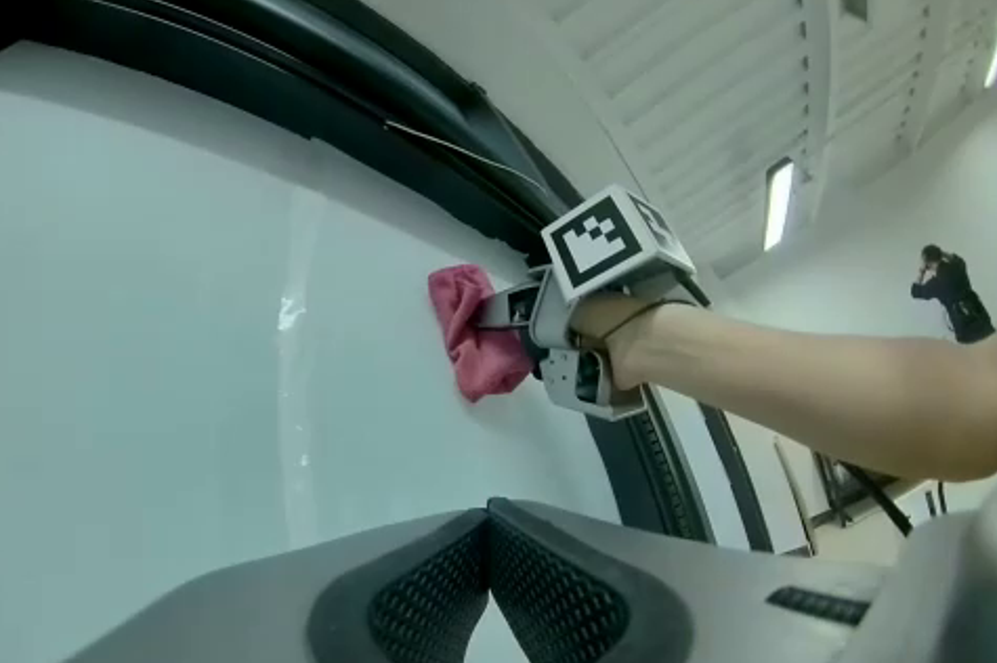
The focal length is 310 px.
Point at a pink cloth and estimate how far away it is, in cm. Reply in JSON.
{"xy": [490, 361], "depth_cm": 29.7}
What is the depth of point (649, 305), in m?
0.20
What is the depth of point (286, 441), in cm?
15.9
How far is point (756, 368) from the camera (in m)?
0.16
